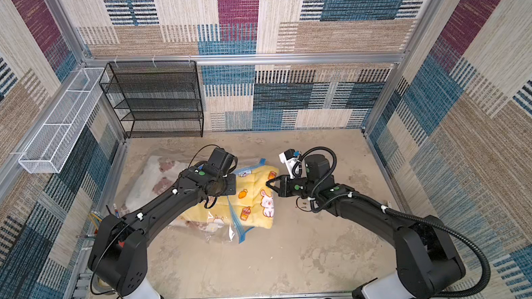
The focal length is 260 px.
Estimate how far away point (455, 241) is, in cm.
78.1
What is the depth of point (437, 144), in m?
0.838
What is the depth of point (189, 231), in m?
0.896
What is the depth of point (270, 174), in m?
0.860
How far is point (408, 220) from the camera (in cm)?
49.6
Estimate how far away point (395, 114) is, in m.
1.054
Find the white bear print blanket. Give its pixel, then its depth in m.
(159, 171), 1.044 m
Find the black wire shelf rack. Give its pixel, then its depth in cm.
(161, 98), 111.9 cm
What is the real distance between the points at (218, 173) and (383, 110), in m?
0.880
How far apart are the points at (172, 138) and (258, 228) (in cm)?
62.2
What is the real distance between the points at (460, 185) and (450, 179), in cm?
4.0
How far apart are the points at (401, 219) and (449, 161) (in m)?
0.451
